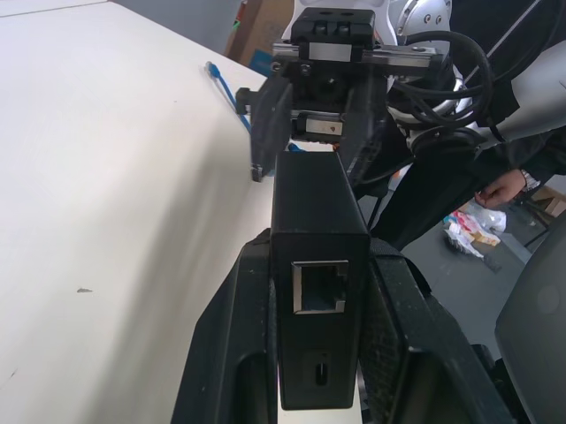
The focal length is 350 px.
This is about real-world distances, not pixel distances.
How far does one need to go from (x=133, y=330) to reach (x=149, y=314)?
0.040 feet

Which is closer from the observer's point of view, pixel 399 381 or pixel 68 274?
pixel 399 381

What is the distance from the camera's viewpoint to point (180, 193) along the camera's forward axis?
266 millimetres

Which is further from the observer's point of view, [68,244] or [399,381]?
[68,244]

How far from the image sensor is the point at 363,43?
16.6cm

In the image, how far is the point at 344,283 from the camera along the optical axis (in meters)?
0.07

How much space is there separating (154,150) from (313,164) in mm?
234

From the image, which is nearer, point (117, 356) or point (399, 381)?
point (399, 381)

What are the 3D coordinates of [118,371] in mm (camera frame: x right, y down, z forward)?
(-75, 72, 157)

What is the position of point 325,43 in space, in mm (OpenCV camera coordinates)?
(20, -83, 169)

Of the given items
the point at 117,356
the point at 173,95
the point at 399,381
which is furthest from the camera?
the point at 173,95

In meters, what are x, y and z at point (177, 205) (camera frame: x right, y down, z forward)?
(-0.078, -0.006, 0.255)

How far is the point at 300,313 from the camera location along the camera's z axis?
76mm

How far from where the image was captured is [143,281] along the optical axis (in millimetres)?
196

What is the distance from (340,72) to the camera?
175mm

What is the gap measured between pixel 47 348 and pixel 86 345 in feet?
0.05

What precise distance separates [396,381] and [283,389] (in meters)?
0.04

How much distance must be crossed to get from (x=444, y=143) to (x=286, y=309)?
0.30 m

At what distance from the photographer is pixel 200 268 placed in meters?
0.22

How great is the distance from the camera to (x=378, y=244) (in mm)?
81

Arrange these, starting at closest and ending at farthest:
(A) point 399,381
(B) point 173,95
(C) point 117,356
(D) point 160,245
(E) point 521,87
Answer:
(A) point 399,381 → (C) point 117,356 → (D) point 160,245 → (E) point 521,87 → (B) point 173,95

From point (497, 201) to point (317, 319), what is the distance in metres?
0.89

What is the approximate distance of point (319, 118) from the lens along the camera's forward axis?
7.42 inches
